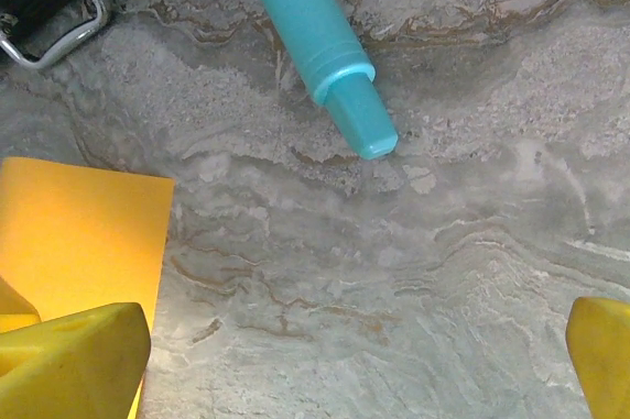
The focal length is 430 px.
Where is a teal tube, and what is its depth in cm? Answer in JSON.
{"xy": [332, 61], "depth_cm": 18.8}
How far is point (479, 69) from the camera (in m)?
0.189
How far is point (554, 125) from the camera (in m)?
0.173
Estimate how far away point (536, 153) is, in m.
0.175
